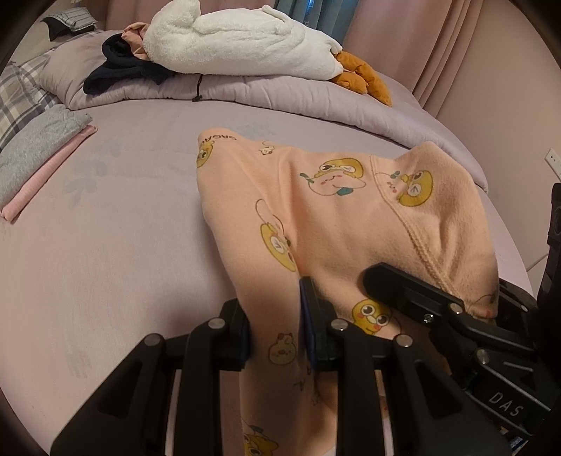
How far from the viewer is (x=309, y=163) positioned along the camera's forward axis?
144 millimetres

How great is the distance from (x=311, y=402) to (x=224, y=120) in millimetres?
419

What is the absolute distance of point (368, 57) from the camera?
2.740 feet

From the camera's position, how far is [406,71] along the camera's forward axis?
882 mm

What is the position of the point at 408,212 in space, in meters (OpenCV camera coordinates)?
(0.074, -0.011, 0.111)

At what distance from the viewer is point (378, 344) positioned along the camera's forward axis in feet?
0.22

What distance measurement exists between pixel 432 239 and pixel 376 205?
0.04m

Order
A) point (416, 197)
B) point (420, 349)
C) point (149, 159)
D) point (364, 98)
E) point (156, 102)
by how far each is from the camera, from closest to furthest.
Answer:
point (420, 349), point (416, 197), point (149, 159), point (156, 102), point (364, 98)

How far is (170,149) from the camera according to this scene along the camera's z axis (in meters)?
0.28

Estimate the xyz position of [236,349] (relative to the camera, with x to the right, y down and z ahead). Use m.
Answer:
(-0.016, 0.043, 0.068)

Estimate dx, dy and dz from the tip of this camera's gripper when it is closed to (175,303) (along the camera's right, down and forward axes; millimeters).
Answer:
(-89, 27, 27)

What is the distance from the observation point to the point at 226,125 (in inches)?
13.68

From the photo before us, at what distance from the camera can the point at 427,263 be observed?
0.301 ft

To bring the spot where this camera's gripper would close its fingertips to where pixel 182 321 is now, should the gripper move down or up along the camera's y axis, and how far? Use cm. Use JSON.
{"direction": "down", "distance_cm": 3.9}

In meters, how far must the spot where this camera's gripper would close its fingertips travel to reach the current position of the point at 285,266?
0.04

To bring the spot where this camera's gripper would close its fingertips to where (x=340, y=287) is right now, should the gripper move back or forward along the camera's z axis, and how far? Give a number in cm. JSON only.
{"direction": "back", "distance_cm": 2.7}

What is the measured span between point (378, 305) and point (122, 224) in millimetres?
242

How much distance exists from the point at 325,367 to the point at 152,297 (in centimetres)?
15.6

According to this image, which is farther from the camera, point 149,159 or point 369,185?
point 149,159

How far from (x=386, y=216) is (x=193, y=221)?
182 millimetres

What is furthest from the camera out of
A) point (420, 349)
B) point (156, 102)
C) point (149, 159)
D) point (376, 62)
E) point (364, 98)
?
point (376, 62)

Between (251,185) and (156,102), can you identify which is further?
(156,102)

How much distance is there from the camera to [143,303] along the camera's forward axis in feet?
0.49

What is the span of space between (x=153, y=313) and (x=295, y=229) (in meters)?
0.14

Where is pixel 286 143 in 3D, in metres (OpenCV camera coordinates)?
(0.009, -0.147, 0.345)

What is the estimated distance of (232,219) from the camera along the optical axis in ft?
0.32
